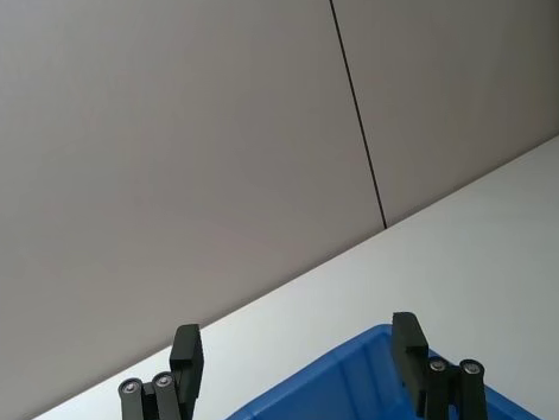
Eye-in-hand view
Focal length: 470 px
Operator: How far apart, point to point, are pixel column 342, row 274 and pixel column 109, row 52? In meters, please.
Robot: 0.363 m.
Operator: Is it more than 0.9 m from the camera to pixel column 154, row 21? True or false?
Robot: False.
Operator: Estimate the camera's range to pixel column 242, row 364. In meters, please.
Robot: 0.475 m.
Operator: What is the depth value of pixel column 109, row 52? In meters, please.
Robot: 0.450 m.
Operator: Pixel column 154, row 21 from pixel column 121, row 190, distance? In meters, please.
Robot: 0.177 m.
Operator: From where the camera is, is pixel column 247, row 35 the more distant one compared to pixel column 431, row 102? True or false?
Robot: False.
Operator: I'm wondering how far pixel column 247, row 35 is from pixel column 242, row 364. In meters, please.
Robot: 0.352 m.
Operator: Work out how far pixel column 342, row 274 is from the camera's viewpoint. In meters, please.
Robot: 0.580 m.
